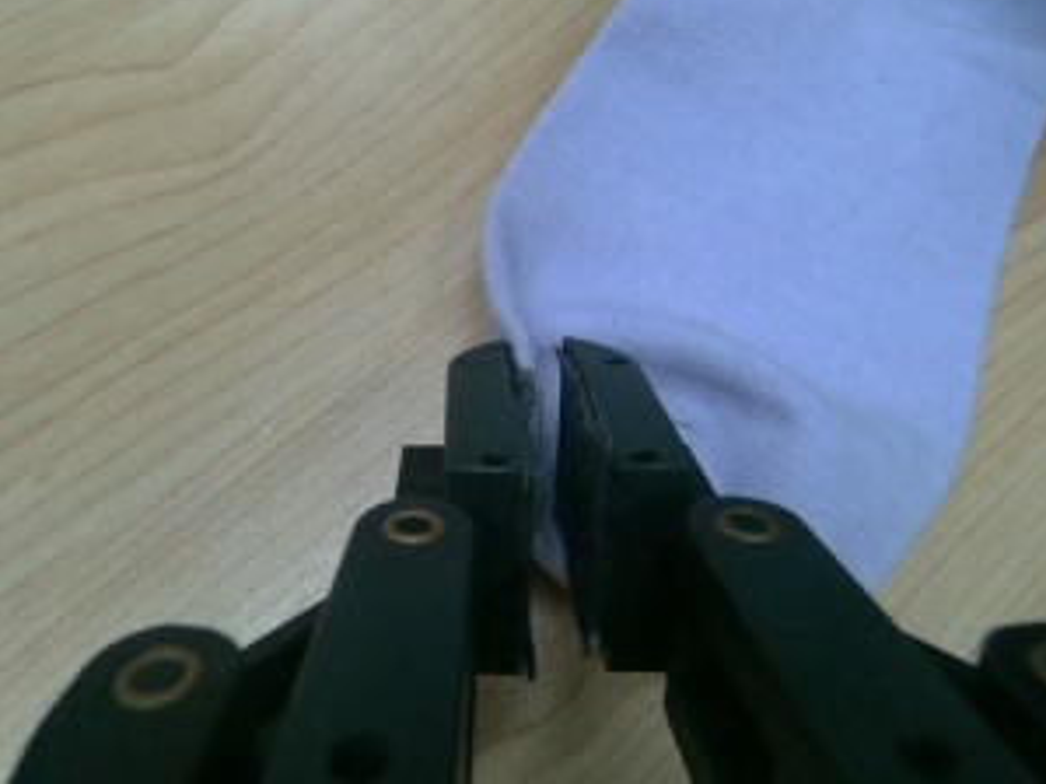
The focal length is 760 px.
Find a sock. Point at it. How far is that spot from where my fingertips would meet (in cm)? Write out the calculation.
Where the fingertips would meet: at (523, 414), depth: about 11.4 cm
Sock: at (760, 190), depth: about 12.1 cm
Forward = object depth - fingertip depth = 12.1 - 11.4 = 0.7 cm
Right of the fingertips: about 3.9 cm
Down from the fingertips: about -3.5 cm
Distance = sqrt(forward^2 + right^2 + down^2) = sqrt(0.7^2 + 3.9^2 + (-3.5)^2) = 5.3 cm
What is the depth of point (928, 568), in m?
0.104
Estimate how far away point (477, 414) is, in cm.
8.1
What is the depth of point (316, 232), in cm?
12.8
